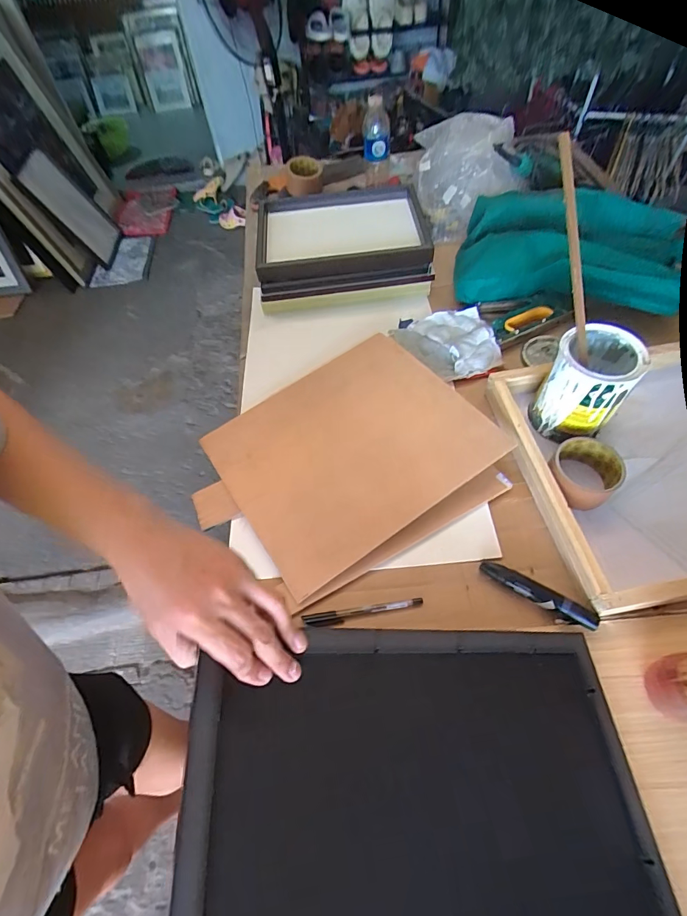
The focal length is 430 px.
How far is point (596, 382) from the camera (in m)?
0.540
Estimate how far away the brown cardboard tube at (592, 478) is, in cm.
55.7
